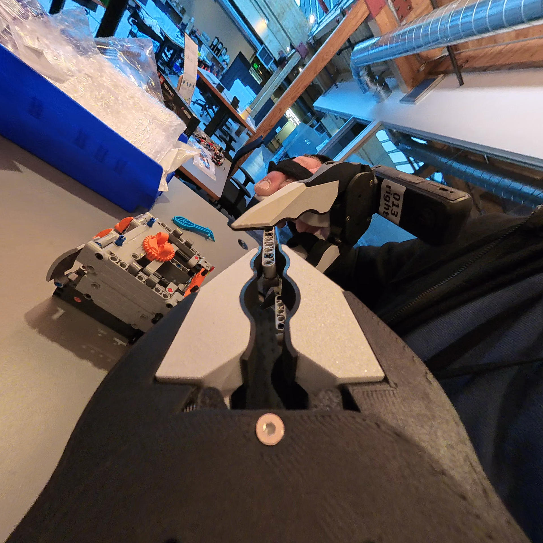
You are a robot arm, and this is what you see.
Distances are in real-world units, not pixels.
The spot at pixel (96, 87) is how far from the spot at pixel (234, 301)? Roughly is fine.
16 in
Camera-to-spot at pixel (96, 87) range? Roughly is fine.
12 in
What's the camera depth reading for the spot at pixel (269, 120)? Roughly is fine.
134 in
